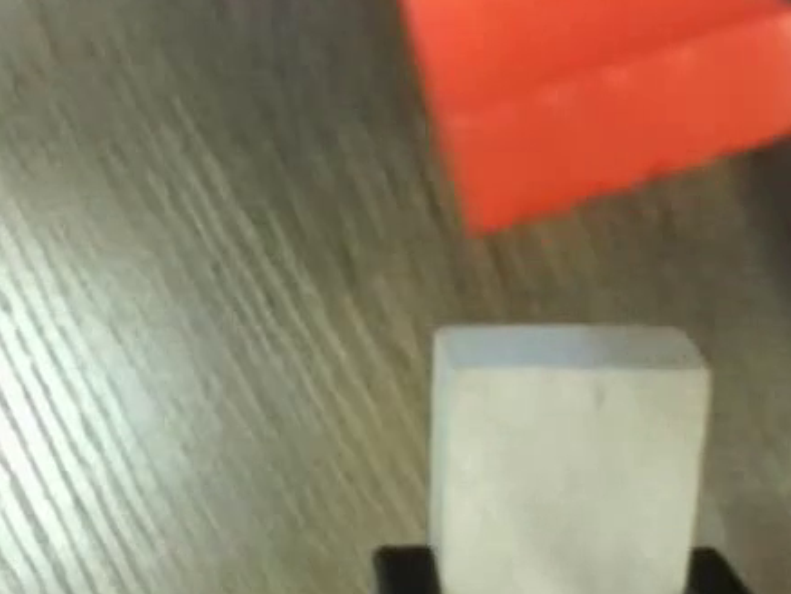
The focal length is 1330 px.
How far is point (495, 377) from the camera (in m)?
0.150
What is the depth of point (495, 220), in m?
0.110
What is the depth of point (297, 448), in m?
0.214
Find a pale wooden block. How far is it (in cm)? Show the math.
Pixel: (567, 401)
Edges: (439, 564), (687, 568)
Span in the image = √((687 - 439)² + (568 - 564)²) = 248 px
Actual span ≈ 2.9 cm
Distance = focal length × actual span / span in the image = 1330 × 2.9 / 248 = 15.6 cm
